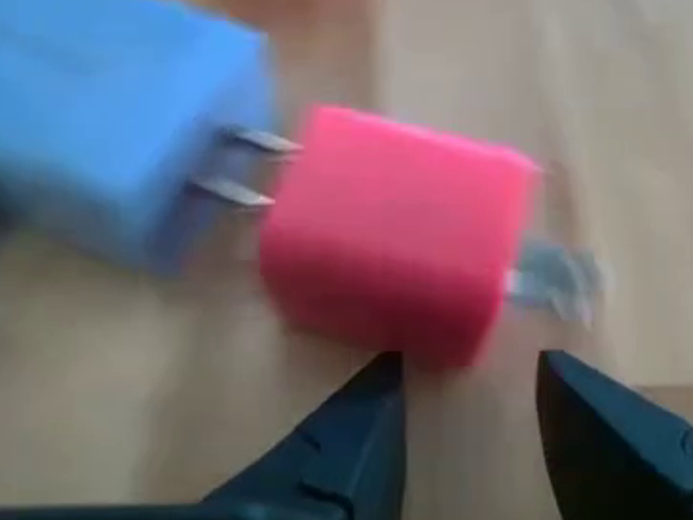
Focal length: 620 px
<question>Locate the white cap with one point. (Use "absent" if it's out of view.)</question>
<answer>absent</answer>
<question>How far is the lavender-blue plug block located at <71, 107> away from the spot at <325, 477>? [centimetres]
(Use "absent" if it's out of view.)</question>
<answer>8.4</answer>
